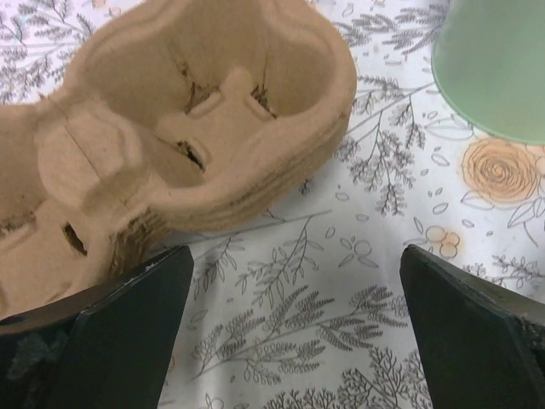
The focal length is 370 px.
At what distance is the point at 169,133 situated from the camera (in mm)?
181

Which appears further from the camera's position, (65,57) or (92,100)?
(65,57)

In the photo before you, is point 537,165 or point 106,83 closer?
point 106,83

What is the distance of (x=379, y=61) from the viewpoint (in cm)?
22.1

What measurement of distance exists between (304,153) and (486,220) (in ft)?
0.350

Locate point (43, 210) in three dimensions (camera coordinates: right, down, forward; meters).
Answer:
(-0.106, 0.003, 0.176)

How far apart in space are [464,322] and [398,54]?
183 mm

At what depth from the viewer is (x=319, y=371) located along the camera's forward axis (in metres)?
0.161

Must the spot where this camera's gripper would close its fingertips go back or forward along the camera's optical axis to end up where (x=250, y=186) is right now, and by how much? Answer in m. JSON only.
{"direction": "back", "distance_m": 0.018}

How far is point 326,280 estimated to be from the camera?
17.6 centimetres

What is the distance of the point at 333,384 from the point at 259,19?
16.1cm

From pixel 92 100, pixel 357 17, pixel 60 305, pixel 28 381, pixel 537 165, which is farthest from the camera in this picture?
pixel 357 17

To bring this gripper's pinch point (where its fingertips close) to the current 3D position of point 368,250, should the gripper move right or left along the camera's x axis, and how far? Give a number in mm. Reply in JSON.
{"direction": "right", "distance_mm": 39}

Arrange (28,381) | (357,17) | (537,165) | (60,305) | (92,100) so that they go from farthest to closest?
(357,17), (537,165), (92,100), (60,305), (28,381)

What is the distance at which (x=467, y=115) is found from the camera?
0.196 m

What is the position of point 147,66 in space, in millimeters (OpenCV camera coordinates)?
(-54, -60, 165)

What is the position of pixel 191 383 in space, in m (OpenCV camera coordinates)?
(-0.036, 0.081, 0.166)

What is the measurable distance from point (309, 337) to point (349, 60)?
12.1 cm

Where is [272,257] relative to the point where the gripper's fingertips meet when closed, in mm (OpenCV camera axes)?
(-8, 6, 34)

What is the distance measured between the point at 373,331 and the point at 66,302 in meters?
0.125

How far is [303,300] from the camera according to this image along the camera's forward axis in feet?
0.570

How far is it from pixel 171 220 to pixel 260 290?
0.062 meters

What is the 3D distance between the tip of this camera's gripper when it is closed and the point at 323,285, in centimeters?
3.6

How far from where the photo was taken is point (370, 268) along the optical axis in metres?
0.175

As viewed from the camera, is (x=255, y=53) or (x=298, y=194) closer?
(x=255, y=53)

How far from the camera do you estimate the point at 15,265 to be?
0.562 feet

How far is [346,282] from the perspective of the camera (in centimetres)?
17.4
